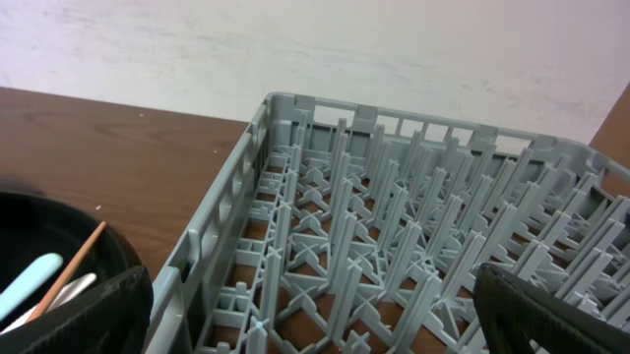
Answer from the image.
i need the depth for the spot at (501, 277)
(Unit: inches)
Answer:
3.2 in
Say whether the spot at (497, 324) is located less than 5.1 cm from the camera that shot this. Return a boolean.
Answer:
false
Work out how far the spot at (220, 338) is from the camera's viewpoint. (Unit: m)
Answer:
0.245 m
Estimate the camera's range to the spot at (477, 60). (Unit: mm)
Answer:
531 mm
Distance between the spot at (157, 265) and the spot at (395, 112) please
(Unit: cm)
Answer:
37.5 cm
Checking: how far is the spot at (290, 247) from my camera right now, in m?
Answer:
0.324 m
